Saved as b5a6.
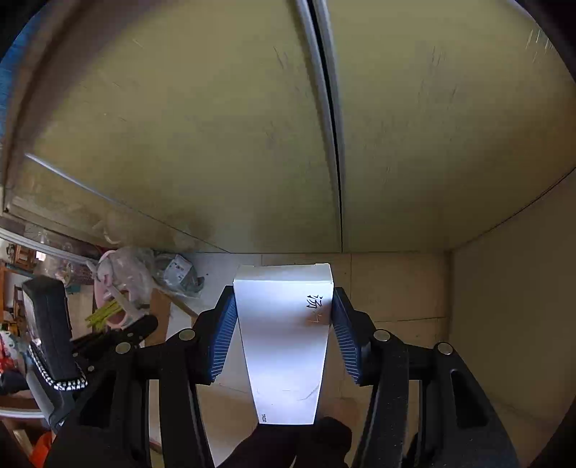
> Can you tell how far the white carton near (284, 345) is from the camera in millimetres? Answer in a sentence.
It's roughly 115 mm from the lens.
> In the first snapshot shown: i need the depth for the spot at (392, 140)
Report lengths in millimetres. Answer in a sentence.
I'd estimate 125 mm.
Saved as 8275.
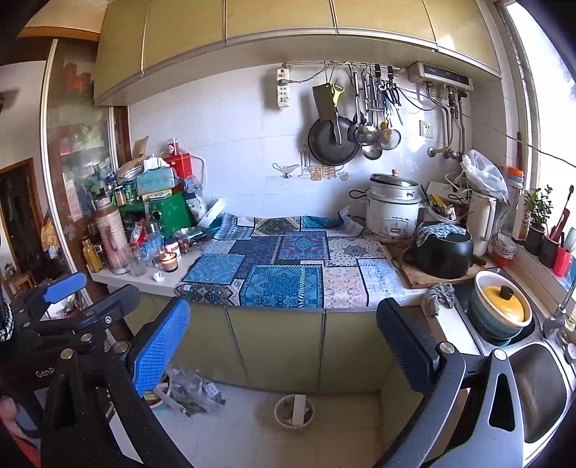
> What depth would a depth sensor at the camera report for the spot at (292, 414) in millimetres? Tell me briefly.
Looks like 758 mm.
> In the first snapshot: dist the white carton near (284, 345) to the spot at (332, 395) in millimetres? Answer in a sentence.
The distance is about 626 mm.
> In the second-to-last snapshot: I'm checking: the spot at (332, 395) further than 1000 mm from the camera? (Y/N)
N
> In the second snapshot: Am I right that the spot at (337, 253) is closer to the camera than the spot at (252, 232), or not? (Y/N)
Y
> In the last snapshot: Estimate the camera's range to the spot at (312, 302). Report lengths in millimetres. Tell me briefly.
Around 620 mm.
